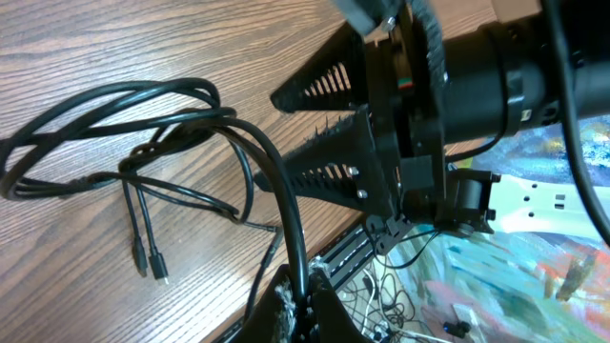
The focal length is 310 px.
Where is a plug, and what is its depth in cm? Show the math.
Pixel: (155, 258)
Endpoints: (154, 253), (163, 281)
Span in pixels = sqrt((163 - 154)**2 + (281 - 253)**2) = 29 px
Actual span ~ 3.3 cm
Depth = focal length * actual span / span in pixels = 310 * 3.3 / 29 = 35.3 cm
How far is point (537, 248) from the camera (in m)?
1.022
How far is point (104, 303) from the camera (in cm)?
31.5
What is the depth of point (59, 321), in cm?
29.6
